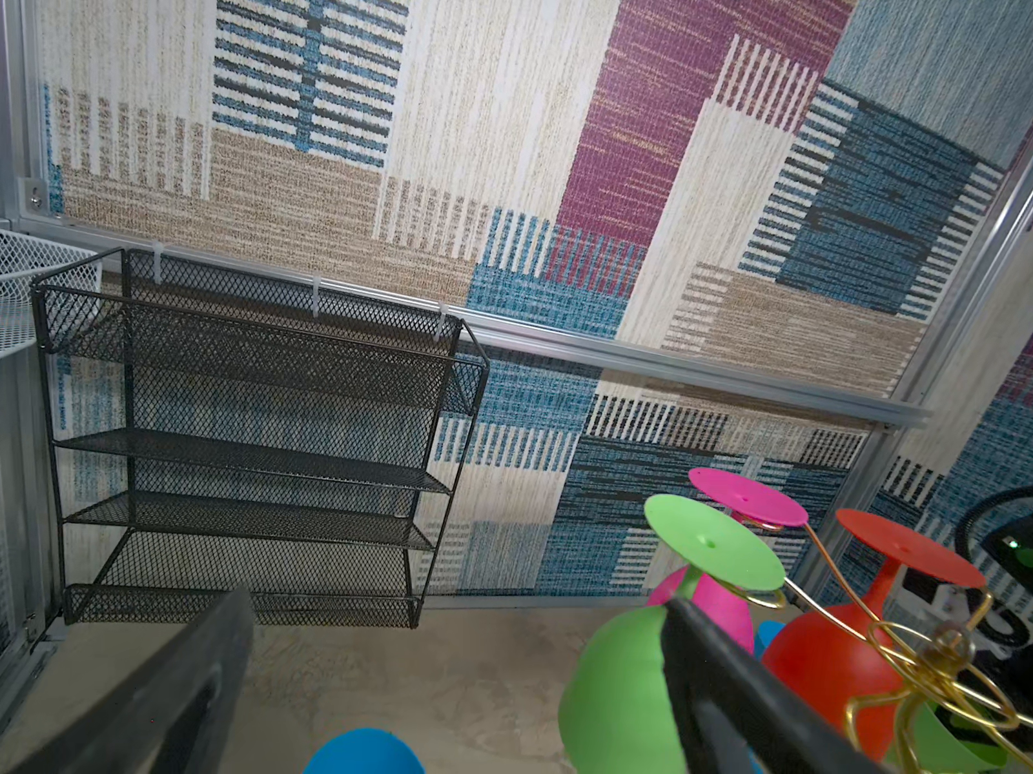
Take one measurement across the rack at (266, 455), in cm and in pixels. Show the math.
Physical size: about 34.8 cm
Edges: (256, 617), (261, 276)
Size in the image = sqrt((261 - 256)^2 + (617 - 276)^2) = 341 px
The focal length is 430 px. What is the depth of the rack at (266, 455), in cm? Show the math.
Depth = focal length * physical size / size in the image = 430 * 34.8 / 341 = 43.9 cm
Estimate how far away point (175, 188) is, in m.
0.413
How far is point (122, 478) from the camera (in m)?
0.473
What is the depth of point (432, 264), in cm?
49.2
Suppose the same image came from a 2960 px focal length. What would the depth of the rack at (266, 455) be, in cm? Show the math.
Depth = focal length * physical size / size in the image = 2960 * 34.8 / 341 = 302.1 cm
